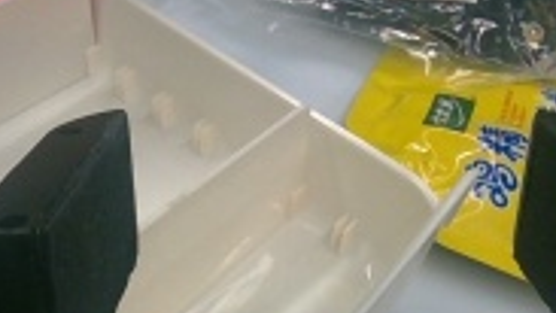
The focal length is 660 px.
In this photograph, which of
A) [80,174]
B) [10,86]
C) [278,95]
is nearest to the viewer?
[80,174]

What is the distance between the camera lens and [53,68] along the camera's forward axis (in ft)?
0.982

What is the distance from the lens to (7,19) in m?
0.265

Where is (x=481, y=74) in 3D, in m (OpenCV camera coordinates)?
(0.103, -0.041, 0.335)

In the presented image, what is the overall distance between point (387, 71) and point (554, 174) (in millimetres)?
249

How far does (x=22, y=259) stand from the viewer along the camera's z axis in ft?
0.242

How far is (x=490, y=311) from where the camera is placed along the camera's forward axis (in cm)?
25.4

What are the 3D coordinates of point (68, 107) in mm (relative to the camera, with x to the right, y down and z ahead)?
(-97, -22, 307)

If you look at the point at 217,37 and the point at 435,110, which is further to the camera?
the point at 217,37

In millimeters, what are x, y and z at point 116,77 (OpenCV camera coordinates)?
(-75, -36, 309)

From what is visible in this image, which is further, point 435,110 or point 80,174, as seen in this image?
point 435,110

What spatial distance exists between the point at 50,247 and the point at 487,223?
21.7 cm

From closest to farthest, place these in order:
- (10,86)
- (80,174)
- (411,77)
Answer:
(80,174), (10,86), (411,77)

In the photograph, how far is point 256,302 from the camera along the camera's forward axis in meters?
0.244

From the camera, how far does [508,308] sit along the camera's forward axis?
255 mm

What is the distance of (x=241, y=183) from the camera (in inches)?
8.80

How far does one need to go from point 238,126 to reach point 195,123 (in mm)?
25

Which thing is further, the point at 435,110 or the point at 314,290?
the point at 435,110

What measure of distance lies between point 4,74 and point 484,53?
228 millimetres

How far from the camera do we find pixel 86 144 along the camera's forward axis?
3.75 inches

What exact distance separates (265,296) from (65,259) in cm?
17.3

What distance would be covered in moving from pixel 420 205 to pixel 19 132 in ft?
0.584

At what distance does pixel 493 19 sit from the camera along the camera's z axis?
0.346 metres
